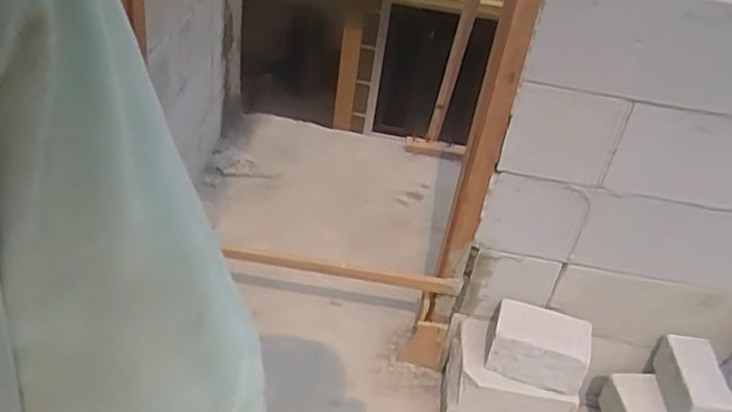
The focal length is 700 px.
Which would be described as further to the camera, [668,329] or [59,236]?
[668,329]

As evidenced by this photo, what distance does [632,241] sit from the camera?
146.9 centimetres

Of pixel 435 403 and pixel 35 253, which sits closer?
pixel 35 253

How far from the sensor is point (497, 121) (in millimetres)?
1359

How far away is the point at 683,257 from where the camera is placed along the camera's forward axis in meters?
1.461

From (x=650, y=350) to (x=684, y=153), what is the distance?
500 millimetres

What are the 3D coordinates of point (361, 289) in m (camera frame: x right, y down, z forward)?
(-0.012, 0.228, 1.907)

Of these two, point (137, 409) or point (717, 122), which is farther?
point (717, 122)

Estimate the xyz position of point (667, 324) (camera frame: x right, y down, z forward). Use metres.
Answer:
(0.662, 0.261, 1.546)

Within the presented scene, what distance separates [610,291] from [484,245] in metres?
0.301

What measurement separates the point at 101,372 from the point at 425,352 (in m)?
1.504

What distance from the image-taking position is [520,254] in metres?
1.519

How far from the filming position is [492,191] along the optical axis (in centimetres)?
144.1

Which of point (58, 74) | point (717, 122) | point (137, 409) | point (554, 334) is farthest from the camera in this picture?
point (554, 334)

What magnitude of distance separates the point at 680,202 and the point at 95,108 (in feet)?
4.548

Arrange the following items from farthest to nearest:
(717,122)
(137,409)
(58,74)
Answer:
(717,122) → (137,409) → (58,74)

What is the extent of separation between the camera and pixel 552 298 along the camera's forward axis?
1.565 meters

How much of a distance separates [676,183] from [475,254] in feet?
1.388

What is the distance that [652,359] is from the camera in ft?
5.236

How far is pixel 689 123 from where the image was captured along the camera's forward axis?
1.291 metres

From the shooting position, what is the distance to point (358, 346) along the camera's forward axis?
181.3cm

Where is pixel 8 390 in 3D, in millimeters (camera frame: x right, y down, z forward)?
(-109, 56, 211)

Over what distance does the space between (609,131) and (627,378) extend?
592 millimetres
